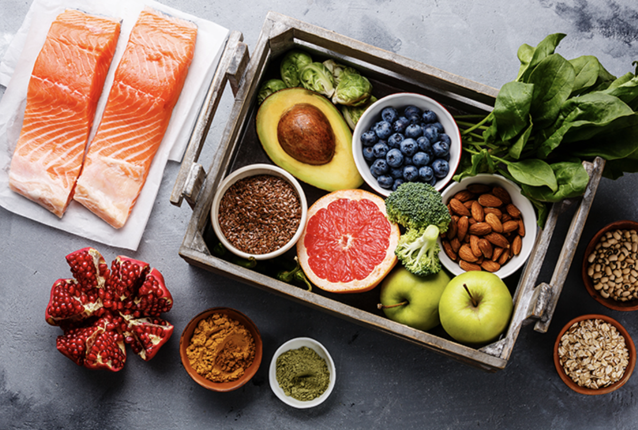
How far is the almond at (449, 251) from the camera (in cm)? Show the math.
Edges: (443, 240), (455, 260)
Physical size ≈ 2.4 cm
Size in the image = √((455 − 443)² + (260 − 240)²) = 23 px
Focal length ≈ 950 px
Depth = focal length × physical size ÷ size in the image = 950 × 2.4 ÷ 23 = 99.1 cm
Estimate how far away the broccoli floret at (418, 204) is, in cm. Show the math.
Edges: (386, 209), (448, 210)
Physical size ≈ 6.2 cm
Size in the image = √((448 − 386)² + (210 − 209)²) = 62 px
Depth = focal length × physical size ÷ size in the image = 950 × 6.2 ÷ 62 = 95.0 cm
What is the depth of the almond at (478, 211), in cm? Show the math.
Edges: (475, 200), (478, 222)
Physical size ≈ 2.2 cm
Size in the image = √((478 − 475)² + (222 − 200)²) = 22 px
Depth = focal length × physical size ÷ size in the image = 950 × 2.2 ÷ 22 = 95.0 cm
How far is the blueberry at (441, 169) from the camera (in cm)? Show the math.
Edges: (440, 158), (440, 178)
Physical size ≈ 2.0 cm
Size in the image = 178 − 158 = 20 px
Depth = focal length × physical size ÷ size in the image = 950 × 2.0 ÷ 20 = 95.0 cm
